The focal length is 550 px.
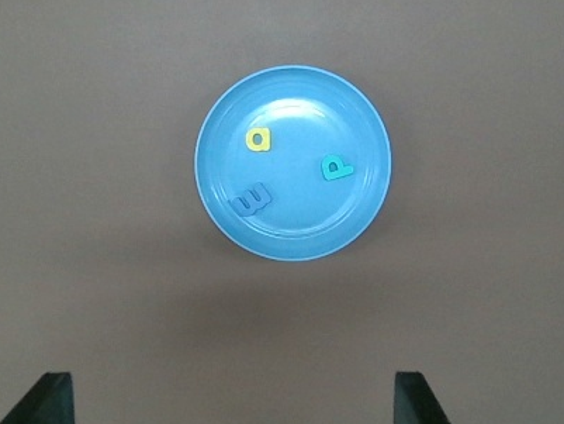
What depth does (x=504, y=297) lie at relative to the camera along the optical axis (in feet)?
1.977

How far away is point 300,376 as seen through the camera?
0.611 metres

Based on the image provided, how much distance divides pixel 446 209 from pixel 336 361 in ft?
0.668

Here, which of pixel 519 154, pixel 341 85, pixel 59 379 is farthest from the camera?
pixel 519 154

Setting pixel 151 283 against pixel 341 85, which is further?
pixel 151 283

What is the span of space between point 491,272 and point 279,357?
9.76 inches

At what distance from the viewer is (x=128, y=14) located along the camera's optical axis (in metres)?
0.536

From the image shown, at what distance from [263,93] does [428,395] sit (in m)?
0.444

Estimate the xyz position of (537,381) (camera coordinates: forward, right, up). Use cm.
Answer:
(62.1, 28.4, -18.7)

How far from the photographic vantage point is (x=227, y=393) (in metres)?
0.613

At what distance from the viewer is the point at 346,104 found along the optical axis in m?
0.548

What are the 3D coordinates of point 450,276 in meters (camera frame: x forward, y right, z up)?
(0.596, 0.182, -0.069)

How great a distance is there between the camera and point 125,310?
59.3 centimetres

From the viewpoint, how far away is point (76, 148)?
560 millimetres

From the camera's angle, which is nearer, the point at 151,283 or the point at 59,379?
the point at 59,379

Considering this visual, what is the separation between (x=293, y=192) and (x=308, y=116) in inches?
3.15

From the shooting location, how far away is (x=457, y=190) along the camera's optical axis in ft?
1.901

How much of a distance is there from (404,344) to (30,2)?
53.2 cm

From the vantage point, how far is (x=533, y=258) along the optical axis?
0.596 metres

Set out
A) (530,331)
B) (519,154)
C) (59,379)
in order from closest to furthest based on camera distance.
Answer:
1. (59,379)
2. (519,154)
3. (530,331)

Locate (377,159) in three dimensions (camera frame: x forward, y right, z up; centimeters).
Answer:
(55.5, 9.7, 5.3)

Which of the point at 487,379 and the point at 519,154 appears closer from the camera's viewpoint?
the point at 519,154

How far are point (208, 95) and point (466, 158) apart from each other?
0.908 ft
